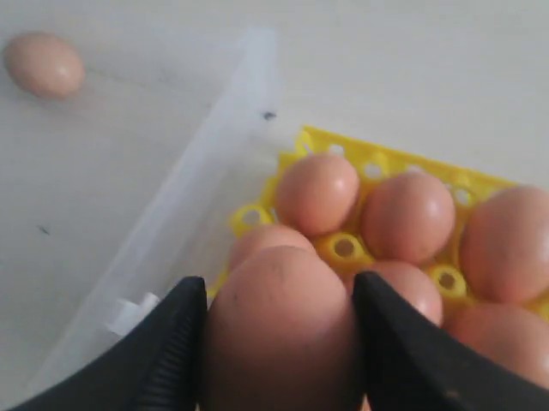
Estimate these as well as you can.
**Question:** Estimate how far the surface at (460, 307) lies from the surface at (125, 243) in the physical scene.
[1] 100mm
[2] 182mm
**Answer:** [2]

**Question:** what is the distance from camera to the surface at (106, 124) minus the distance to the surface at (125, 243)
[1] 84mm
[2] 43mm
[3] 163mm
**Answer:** [2]

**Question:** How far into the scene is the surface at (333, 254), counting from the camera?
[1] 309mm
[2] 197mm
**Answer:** [2]

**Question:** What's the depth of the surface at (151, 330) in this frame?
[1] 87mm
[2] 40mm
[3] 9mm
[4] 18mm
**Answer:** [1]

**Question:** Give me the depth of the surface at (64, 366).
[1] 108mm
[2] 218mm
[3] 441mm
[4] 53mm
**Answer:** [2]

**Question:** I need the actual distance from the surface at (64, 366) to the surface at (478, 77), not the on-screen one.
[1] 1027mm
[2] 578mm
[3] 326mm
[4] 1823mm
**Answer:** [3]

